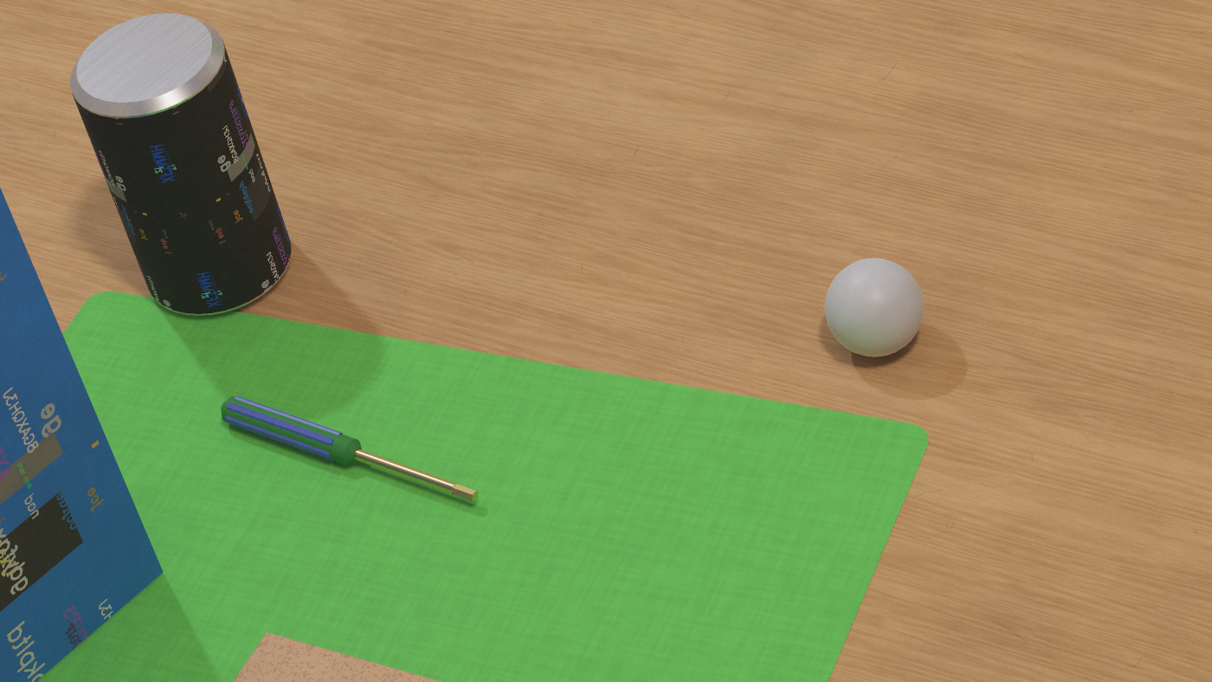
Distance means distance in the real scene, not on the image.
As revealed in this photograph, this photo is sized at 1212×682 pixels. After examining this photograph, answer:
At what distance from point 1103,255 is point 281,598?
36.4 cm

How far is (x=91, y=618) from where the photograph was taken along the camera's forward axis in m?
1.137

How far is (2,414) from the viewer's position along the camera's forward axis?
1059 millimetres

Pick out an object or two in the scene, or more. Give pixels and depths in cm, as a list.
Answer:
- screwdriver (323, 442): 118.0 cm

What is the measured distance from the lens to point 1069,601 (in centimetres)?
106.9

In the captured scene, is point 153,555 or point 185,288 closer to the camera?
point 153,555

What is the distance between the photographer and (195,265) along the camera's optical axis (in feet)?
4.064

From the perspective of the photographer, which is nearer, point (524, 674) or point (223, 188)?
point (524, 674)

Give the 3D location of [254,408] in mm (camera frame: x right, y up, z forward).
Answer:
(-146, -28, 1200)

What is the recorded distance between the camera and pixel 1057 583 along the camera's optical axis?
107.6cm

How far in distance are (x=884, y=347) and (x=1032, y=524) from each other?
0.103 m

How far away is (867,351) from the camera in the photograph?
1161 mm

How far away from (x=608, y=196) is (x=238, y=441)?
0.200 metres

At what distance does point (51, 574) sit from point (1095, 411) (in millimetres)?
410

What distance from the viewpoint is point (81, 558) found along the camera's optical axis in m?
1.120

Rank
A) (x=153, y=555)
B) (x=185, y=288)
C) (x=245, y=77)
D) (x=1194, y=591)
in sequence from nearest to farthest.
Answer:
(x=1194, y=591), (x=153, y=555), (x=185, y=288), (x=245, y=77)

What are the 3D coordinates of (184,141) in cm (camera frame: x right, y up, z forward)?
(-17.4, 8.2, 119.5)

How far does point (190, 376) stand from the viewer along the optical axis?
1.239 meters
